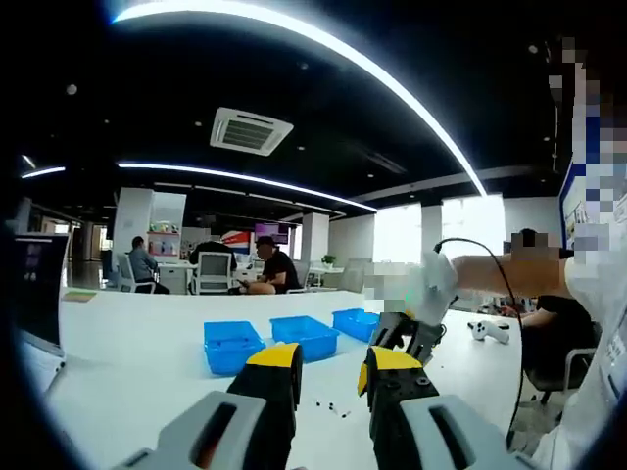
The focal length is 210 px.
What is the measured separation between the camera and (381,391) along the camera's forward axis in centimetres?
6.9

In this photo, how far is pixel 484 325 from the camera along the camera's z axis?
0.473m

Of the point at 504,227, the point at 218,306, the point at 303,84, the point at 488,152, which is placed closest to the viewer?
the point at 218,306

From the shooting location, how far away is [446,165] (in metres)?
3.174

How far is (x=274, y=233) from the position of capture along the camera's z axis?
3.307 meters

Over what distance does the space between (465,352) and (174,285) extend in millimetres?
3297

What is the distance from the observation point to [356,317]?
70.5 centimetres

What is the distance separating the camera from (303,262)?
8.601 feet

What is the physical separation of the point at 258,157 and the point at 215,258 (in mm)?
1873

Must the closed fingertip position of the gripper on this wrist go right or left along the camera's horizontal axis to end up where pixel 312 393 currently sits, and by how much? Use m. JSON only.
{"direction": "left", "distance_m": 0.025}

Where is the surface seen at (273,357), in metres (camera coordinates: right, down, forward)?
(-0.027, 0.051, 0.090)

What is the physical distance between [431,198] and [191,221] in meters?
6.137

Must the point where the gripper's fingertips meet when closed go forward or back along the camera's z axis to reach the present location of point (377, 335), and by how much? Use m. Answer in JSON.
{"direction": "forward", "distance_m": 0.134}

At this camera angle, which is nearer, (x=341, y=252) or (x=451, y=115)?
(x=451, y=115)

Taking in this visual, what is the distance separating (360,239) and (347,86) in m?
4.159

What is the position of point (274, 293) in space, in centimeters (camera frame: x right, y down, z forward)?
(-57.6, 42.2, 213.9)

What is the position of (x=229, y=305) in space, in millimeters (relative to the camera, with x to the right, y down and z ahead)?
(-429, 226, 807)

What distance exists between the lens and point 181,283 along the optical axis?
2.497 m

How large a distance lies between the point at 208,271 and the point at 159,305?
6.021 ft

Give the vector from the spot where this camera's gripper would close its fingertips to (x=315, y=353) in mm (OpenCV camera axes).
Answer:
(-26, 174, 301)

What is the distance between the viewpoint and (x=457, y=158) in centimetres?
240.3

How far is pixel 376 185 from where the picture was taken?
4411 mm

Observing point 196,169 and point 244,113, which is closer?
point 244,113

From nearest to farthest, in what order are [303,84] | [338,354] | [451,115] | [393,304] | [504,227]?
[393,304], [338,354], [303,84], [451,115], [504,227]

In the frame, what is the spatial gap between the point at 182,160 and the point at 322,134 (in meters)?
2.479

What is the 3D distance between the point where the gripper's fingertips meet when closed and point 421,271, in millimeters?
125
